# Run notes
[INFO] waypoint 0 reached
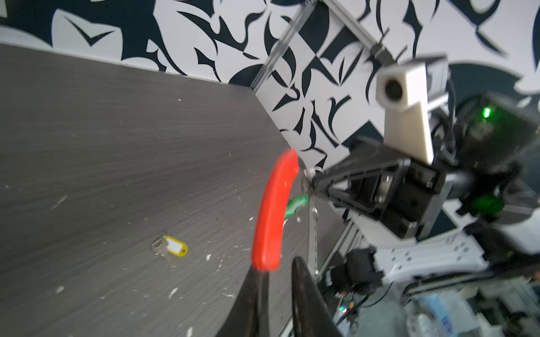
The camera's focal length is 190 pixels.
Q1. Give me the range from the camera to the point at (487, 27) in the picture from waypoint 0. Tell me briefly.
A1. I'd estimate 19.6 in.

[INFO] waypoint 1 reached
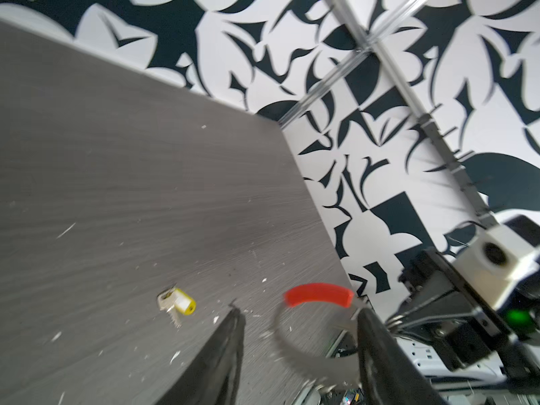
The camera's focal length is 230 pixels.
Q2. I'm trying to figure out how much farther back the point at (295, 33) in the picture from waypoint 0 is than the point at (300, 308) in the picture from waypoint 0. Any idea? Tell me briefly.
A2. It's 28.9 in farther away.

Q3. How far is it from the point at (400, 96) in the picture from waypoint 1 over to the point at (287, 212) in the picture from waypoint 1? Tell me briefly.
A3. It's about 20.4 in.

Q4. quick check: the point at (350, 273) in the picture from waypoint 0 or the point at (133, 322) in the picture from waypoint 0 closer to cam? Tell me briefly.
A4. The point at (133, 322) in the picture from waypoint 0 is the nearer one.

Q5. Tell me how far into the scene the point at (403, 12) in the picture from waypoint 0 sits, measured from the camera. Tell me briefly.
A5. Maybe 23.2 in.

